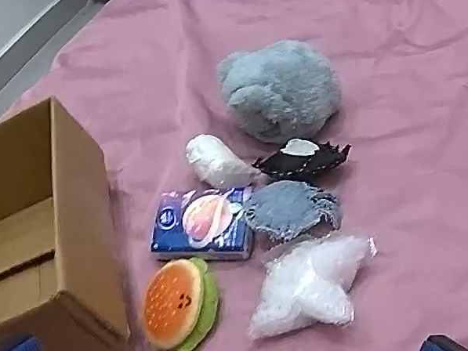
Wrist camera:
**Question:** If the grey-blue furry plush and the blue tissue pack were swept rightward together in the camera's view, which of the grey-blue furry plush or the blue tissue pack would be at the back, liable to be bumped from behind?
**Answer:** the blue tissue pack

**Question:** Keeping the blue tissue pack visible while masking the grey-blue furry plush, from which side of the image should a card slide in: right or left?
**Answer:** right

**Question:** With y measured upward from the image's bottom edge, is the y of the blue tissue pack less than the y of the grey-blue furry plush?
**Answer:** yes

